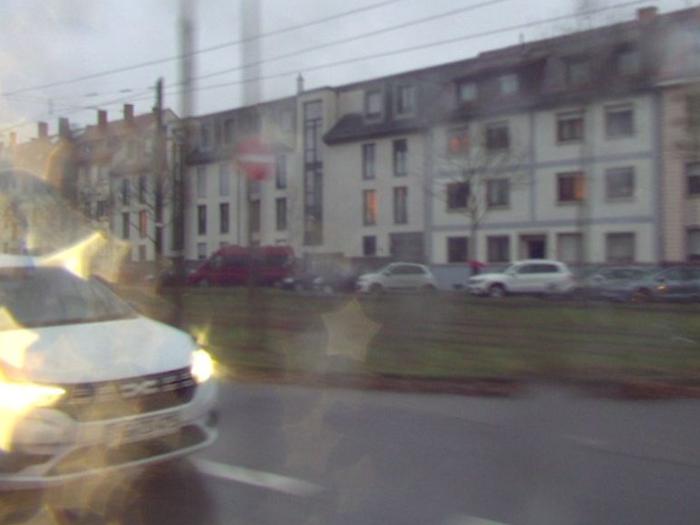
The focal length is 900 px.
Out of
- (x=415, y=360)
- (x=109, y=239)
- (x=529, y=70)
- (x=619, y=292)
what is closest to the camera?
(x=415, y=360)

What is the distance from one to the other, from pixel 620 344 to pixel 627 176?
34202mm

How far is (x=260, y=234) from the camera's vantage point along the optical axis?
209 feet

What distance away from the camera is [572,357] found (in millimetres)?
11715

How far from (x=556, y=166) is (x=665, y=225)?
6672 millimetres

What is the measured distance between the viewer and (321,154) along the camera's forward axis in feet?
38.1

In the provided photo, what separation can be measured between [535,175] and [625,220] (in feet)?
18.9

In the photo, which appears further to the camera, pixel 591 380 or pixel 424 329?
pixel 424 329

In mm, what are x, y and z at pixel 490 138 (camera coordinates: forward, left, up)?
(39774, -6305, 5344)

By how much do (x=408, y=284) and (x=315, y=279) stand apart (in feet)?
94.6

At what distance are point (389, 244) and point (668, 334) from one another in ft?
129

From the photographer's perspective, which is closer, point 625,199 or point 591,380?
point 591,380

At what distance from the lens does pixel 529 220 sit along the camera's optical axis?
47.1 metres

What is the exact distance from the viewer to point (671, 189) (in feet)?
135

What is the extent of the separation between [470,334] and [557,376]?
24.1 feet

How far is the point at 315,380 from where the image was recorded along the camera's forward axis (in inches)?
391

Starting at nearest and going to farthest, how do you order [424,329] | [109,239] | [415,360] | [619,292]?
1. [415,360]
2. [424,329]
3. [619,292]
4. [109,239]

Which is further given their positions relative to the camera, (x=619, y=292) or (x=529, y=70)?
(x=529, y=70)

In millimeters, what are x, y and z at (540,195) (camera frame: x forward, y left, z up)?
(46642, -10002, 3411)

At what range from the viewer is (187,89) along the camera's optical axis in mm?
13458

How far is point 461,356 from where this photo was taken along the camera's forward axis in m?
11.8

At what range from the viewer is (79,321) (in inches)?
274

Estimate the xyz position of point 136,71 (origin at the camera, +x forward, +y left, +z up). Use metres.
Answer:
(11.41, 2.67, 2.33)
